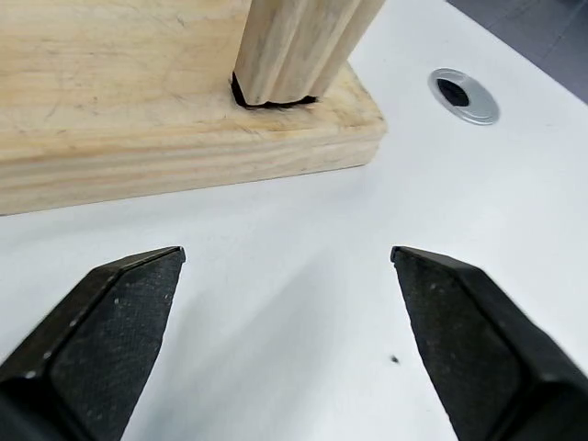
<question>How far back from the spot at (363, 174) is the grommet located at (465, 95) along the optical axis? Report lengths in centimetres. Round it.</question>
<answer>7 centimetres</answer>
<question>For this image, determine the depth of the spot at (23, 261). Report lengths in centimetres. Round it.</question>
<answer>11 centimetres</answer>
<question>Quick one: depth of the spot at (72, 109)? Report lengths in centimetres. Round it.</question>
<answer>12 centimetres</answer>
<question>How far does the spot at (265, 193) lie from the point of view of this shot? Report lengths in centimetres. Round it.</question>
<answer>15 centimetres</answer>
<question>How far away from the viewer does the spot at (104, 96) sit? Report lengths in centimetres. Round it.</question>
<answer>12 centimetres</answer>
